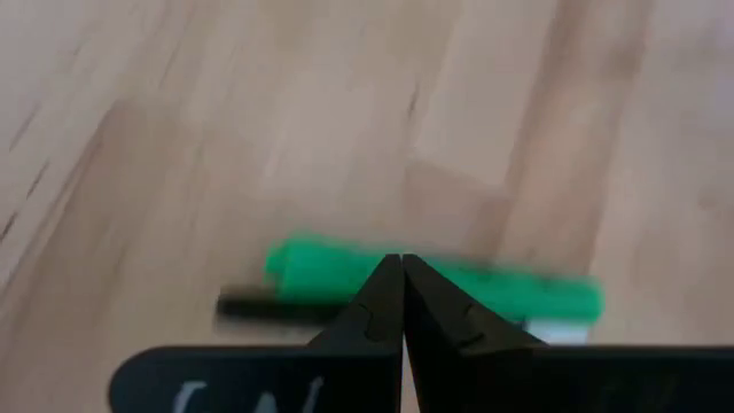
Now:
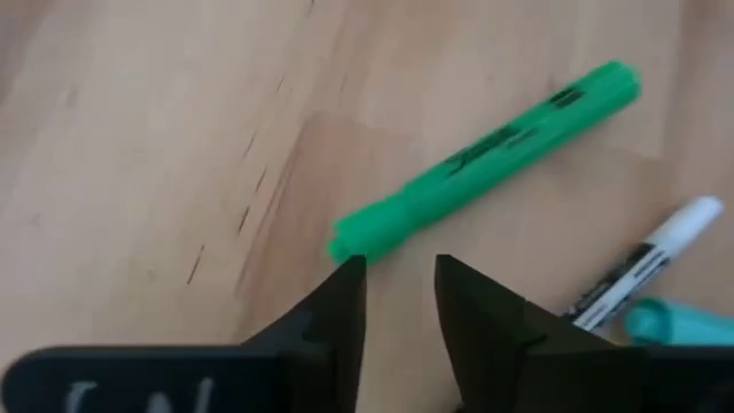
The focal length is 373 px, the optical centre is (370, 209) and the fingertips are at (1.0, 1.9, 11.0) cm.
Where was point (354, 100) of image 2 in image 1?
[185, 87]
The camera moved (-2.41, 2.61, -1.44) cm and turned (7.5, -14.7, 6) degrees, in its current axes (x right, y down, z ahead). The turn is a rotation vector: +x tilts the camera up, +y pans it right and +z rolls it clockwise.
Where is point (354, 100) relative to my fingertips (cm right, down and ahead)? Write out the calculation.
Same point in image 1: (185, 87)
Lens distortion: small
With the camera's turn undone = (185, 87) rotated by (-7.5, 14.7, -6) degrees = (289, 160)
Shift in x = 289 − 354 = -65 px
Pixels from centre = 289 − 370 = -81 px
Depth = (focal length × move right − pixels from centre × move ahead) ÷ shift = (373 × (-2.41) − (-81) × (-1.44)) ÷ (-65) = (-898.93 − 116.64) ÷ (-65) = -1015.57 ÷ (-65) = 15.6 cm
Right of the camera = (x − centre x) × depth ÷ focal length = (354 − 370) × 15.6 ÷ 373 = -0.7 cm
Down from the camera = (y − centre y) × depth ÷ focal length = (100 − 209) × 15.6 ÷ 373 = -4.6 cm
Offset = (right, down, depth) − fingertips = (-0.7, -4.6, 15.6) − (1.0, 1.9, 11.0) = (-1.7, -6.5, 4.6) cm
Between the fingers? no
